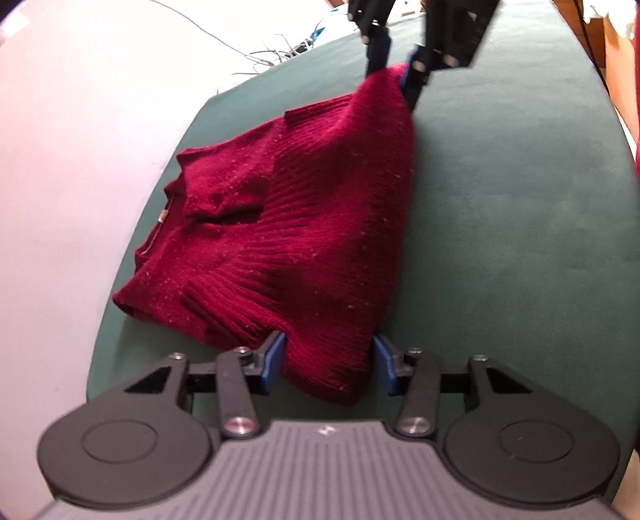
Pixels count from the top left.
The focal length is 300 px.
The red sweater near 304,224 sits 0.191 meters from the camera.
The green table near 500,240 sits 0.158 meters from the camera.
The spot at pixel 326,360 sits 0.146 meters from the camera.
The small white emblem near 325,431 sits 0.058 meters from the camera.
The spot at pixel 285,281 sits 0.174 meters from the camera.
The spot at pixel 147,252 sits 0.424 meters from the camera.
